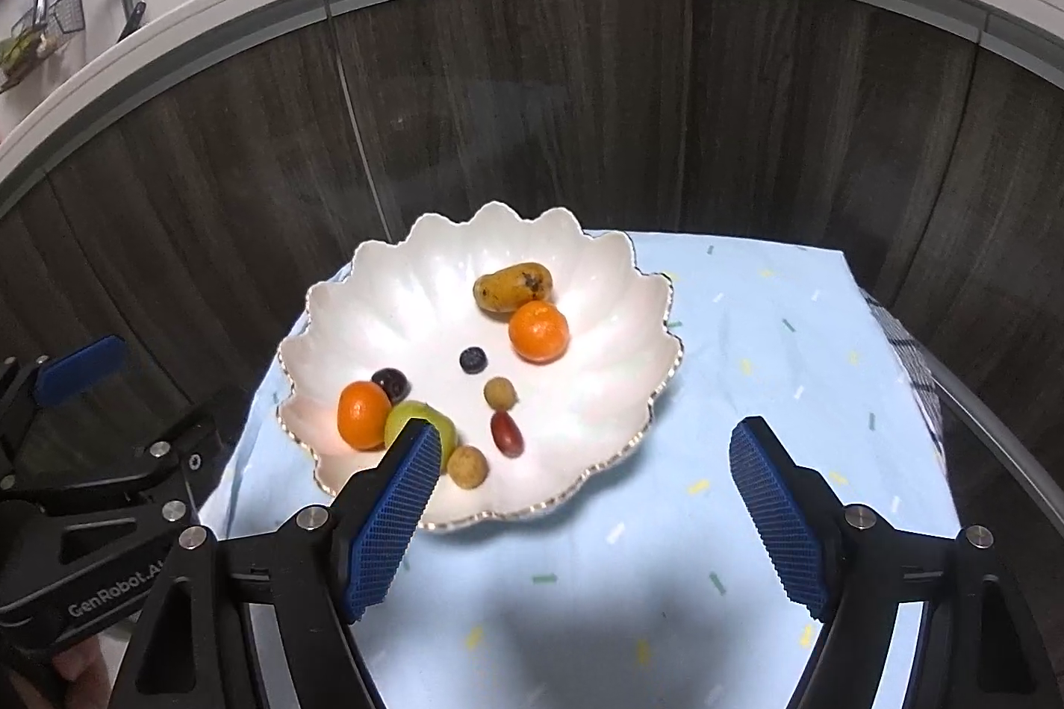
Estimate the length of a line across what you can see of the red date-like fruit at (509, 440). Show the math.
Physical size ≈ 3.3 cm
Edges: (493, 413), (518, 456)
Size in the image = √((518 − 493)² + (456 − 413)²) = 50 px
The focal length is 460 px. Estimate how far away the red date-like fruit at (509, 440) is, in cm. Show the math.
Distance = focal length × physical size / size in the image = 460 × 3.3 / 50 = 30.4 cm
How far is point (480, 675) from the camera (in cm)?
18.8
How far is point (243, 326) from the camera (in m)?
0.473
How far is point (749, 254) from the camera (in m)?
0.442
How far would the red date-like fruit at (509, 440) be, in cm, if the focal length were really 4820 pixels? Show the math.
Distance = focal length × physical size / size in the image = 4820 × 3.3 / 50 = 318.1 cm
